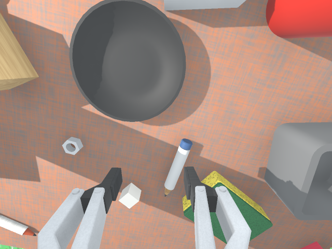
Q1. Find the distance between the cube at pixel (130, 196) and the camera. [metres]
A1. around 0.216 metres

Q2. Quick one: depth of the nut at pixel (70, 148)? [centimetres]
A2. around 21.1 centimetres

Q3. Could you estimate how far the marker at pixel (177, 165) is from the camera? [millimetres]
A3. around 205 millimetres

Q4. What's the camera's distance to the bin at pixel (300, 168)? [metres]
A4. around 0.164 metres

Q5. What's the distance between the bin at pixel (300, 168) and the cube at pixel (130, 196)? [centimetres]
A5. around 20.0 centimetres

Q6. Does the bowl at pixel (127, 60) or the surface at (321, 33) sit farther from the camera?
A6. the bowl at pixel (127, 60)

